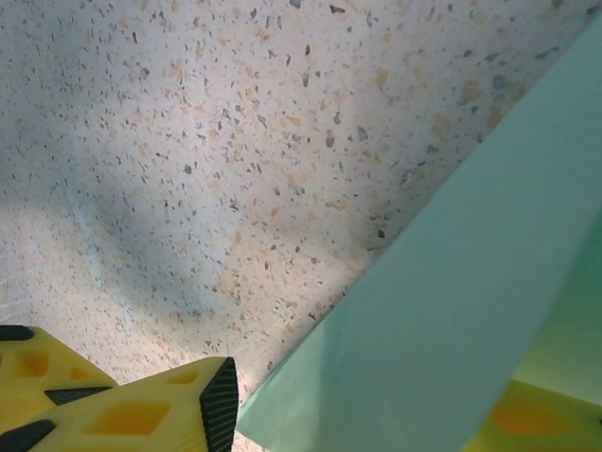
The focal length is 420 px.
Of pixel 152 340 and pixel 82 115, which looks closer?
pixel 82 115

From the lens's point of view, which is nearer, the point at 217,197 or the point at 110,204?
the point at 217,197

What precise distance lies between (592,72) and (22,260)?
0.35 metres

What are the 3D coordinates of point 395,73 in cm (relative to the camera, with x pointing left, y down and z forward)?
(-2.1, -3.4, 9.1)

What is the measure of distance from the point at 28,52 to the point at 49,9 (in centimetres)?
3.5

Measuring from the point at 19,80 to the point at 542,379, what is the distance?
0.837 feet

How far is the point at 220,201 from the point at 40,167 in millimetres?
147

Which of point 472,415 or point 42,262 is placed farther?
point 42,262

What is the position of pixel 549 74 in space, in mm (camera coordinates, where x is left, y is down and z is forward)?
(-44, -27, 71)

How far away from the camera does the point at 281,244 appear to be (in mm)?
131

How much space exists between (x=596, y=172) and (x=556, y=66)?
0.02 m

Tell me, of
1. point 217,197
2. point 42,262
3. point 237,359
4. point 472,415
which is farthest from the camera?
point 42,262

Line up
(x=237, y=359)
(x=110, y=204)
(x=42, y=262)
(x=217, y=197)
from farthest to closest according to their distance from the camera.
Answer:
(x=42, y=262) → (x=110, y=204) → (x=237, y=359) → (x=217, y=197)

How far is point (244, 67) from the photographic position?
11.8 cm

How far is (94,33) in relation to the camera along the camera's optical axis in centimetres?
15.8

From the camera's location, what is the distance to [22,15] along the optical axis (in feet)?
0.62

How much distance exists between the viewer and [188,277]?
0.562ft

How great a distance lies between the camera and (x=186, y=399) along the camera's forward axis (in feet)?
0.23

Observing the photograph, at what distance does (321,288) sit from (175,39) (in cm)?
9.0

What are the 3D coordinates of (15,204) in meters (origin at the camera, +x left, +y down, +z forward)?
(0.186, -0.014, 0.276)

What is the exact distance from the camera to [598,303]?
79mm

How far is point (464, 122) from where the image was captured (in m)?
0.09

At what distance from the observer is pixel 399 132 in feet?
0.31
